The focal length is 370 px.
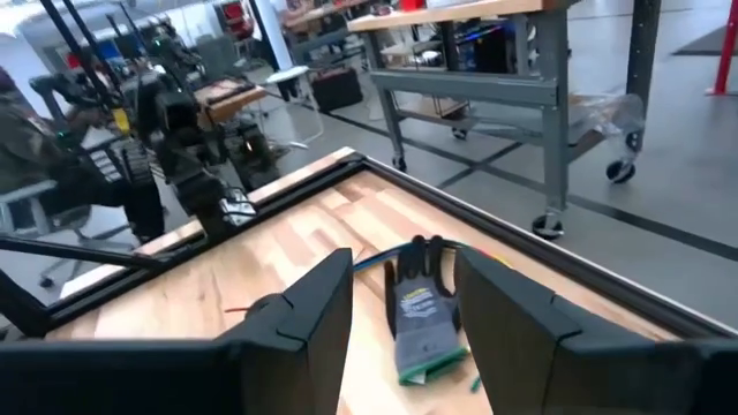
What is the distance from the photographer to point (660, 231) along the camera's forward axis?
1554mm

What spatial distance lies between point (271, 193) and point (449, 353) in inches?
26.36

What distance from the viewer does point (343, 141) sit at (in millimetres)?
3429

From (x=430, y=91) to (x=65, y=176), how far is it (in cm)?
208.4

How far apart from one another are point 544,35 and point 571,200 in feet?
3.171

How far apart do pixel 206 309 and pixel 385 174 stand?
1.493 ft

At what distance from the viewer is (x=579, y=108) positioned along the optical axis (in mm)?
1551

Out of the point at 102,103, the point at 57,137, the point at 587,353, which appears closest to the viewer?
the point at 587,353

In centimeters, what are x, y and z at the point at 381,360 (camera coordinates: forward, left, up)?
(45.3, -1.8, -18.9)

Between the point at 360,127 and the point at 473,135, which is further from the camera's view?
the point at 360,127

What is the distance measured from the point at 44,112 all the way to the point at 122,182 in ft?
1.677

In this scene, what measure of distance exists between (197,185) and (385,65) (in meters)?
1.704

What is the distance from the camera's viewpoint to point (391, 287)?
1.726ft

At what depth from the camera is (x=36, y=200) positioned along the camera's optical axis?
212.8cm

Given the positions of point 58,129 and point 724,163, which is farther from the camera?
point 58,129

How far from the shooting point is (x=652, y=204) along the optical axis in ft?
5.576

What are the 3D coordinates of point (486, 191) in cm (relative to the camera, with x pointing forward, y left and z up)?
(213.1, -68.3, 7.6)

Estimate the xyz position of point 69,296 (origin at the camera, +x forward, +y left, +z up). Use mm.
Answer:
(757, 608, -188)

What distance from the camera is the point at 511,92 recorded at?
142.6 cm

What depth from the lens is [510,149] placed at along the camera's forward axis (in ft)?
8.148

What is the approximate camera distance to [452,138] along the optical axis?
286.6 cm

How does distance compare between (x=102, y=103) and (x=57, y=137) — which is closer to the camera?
(x=57, y=137)

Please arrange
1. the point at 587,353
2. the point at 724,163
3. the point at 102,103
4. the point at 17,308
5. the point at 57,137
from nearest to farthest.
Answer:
the point at 587,353 < the point at 17,308 < the point at 724,163 < the point at 57,137 < the point at 102,103
